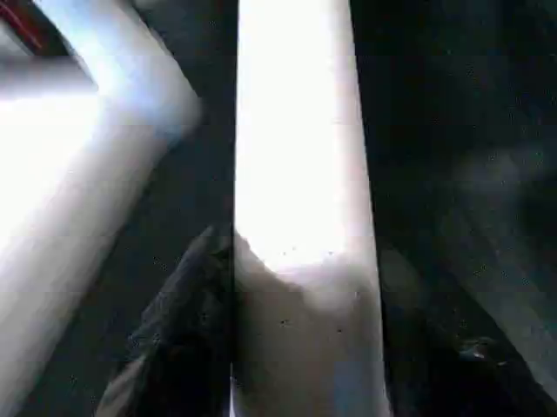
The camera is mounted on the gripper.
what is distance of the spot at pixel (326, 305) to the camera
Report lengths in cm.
About 8.4 centimeters
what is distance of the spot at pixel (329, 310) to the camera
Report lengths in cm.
About 8.4 centimeters
